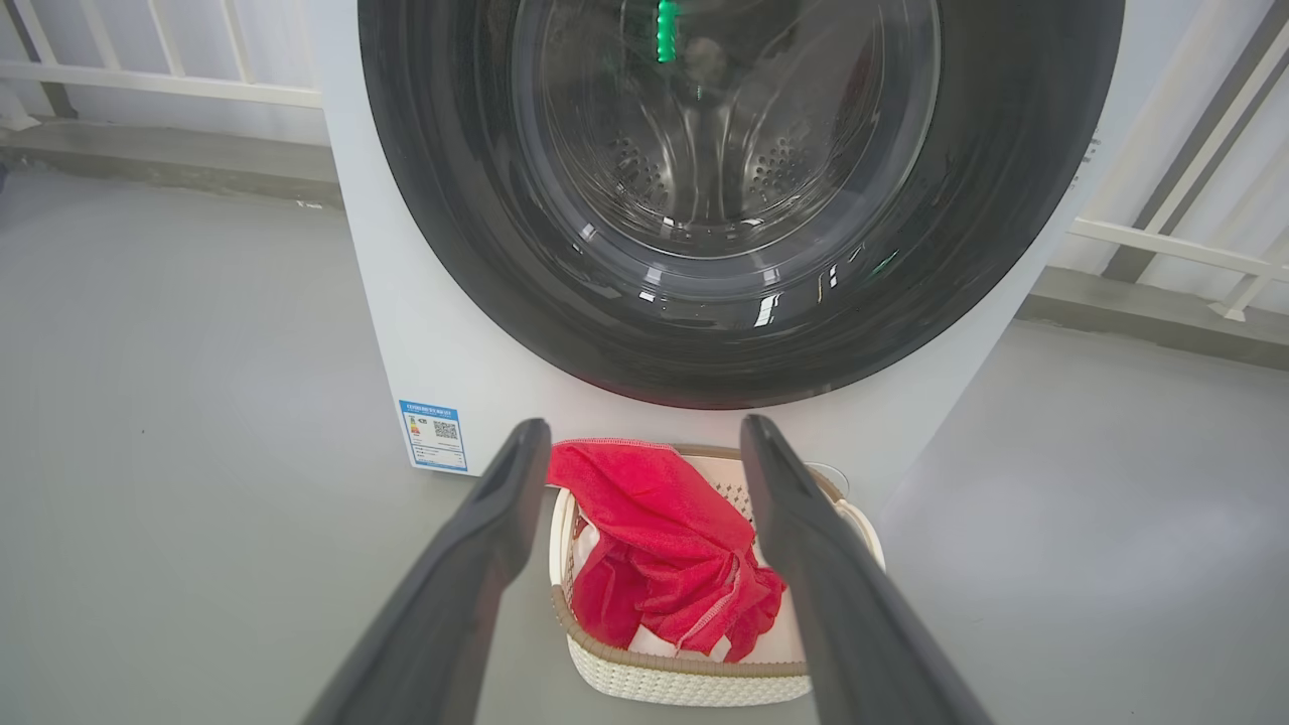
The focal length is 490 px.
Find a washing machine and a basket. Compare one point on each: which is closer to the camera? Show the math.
Washing machine: pixel (713, 204), depth ≈ 43.9 cm
Basket: pixel (632, 676), depth ≈ 38.3 cm
Depths: 38.3 < 43.9
Closer to the camera: basket
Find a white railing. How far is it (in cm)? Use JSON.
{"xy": [235, 89], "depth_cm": 110.2}
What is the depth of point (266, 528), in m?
0.56
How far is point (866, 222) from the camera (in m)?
0.40
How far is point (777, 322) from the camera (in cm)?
42.6
